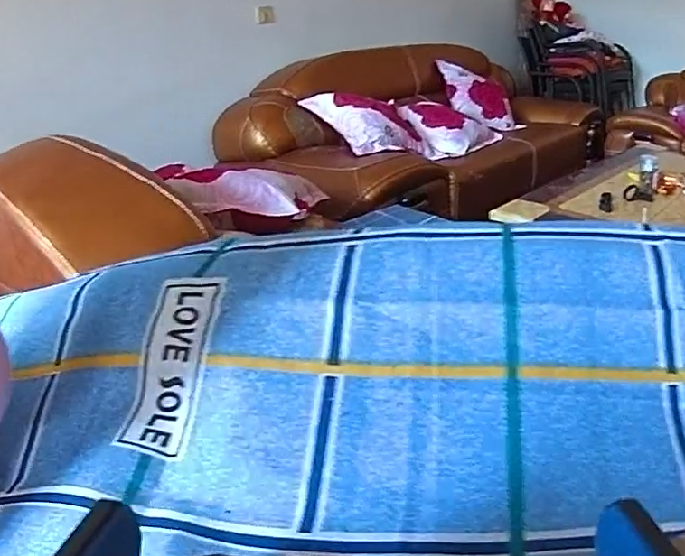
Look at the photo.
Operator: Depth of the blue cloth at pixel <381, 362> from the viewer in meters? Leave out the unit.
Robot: 0.24
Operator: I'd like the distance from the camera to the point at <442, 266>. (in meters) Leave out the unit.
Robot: 0.26
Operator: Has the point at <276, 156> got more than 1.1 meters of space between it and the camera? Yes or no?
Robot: Yes
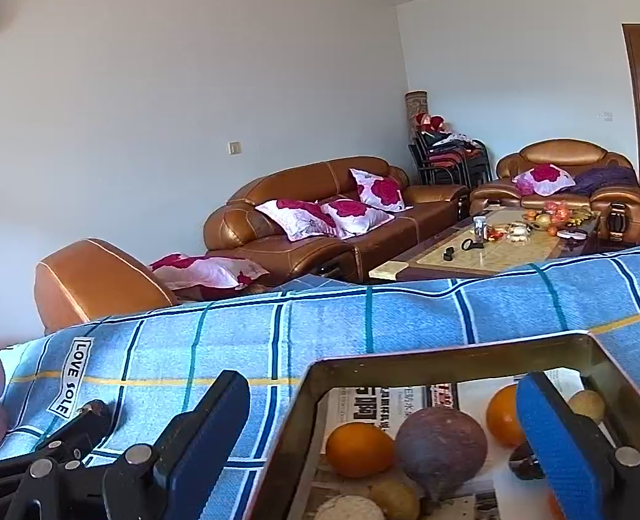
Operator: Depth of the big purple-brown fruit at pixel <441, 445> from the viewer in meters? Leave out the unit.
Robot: 0.16
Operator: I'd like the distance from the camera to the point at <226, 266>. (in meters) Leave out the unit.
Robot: 1.48
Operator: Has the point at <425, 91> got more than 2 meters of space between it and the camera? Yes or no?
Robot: Yes
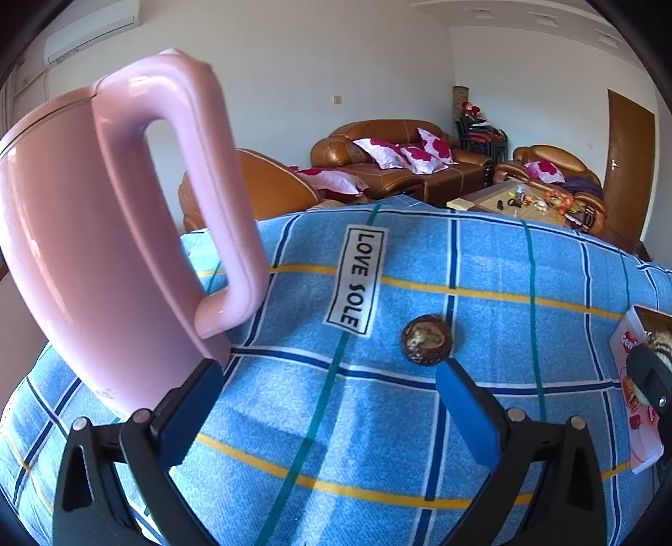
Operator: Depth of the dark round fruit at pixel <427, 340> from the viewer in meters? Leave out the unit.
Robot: 0.16
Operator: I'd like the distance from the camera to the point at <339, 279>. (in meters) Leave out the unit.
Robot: 0.21
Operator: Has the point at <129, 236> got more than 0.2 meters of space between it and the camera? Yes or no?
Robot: No
